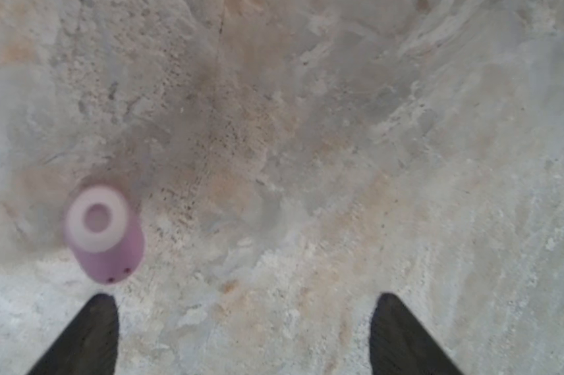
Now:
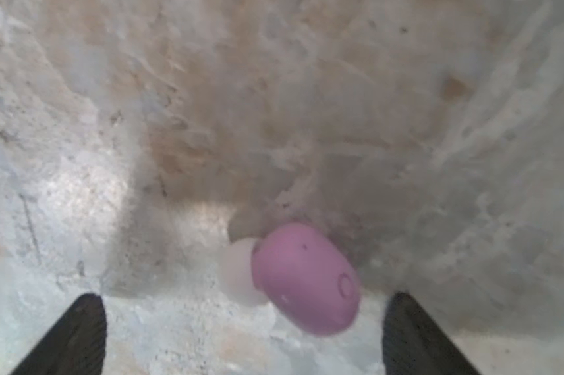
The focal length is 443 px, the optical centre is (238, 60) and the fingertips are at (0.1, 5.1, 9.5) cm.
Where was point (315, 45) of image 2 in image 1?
out of view
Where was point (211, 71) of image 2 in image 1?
out of view
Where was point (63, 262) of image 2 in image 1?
[96, 81]
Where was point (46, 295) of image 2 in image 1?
[60, 115]
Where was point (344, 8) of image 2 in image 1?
out of view
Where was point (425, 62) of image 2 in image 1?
out of view
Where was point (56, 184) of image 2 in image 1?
out of view
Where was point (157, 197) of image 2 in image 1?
[213, 32]
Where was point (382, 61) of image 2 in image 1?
out of view
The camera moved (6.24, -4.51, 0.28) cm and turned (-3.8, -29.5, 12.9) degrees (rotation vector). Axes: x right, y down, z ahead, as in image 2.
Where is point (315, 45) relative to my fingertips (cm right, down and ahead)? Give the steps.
Match in image 1: out of view, so can't triangulate
Depth by eye: about 8.1 cm
Right of the camera = (x - centre x) * depth / focal length = (315 - 238) * 8.1 / 443 = 1.4 cm
Down from the camera = (y - centre y) * depth / focal length = (45 - 60) * 8.1 / 443 = -0.3 cm
From the fingertips = (right, down, depth) - fingertips = (1.4, -0.3, 8.1) - (0.1, 5.1, 9.5) = (1.3, -5.4, -1.4) cm
Would the fingertips close on that exact spot? no
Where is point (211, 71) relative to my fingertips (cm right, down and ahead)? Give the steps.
Match in image 1: out of view, so can't triangulate
Depth by eye: about 8.5 cm
Right of the camera = (x - centre x) * depth / focal length = (211 - 238) * 8.5 / 443 = -0.5 cm
Down from the camera = (y - centre y) * depth / focal length = (71 - 60) * 8.5 / 443 = 0.2 cm
From the fingertips = (right, down, depth) - fingertips = (-0.5, 0.2, 8.5) - (0.1, 5.1, 9.5) = (-0.6, -4.9, -1.0) cm
Would the fingertips close on that exact spot? no
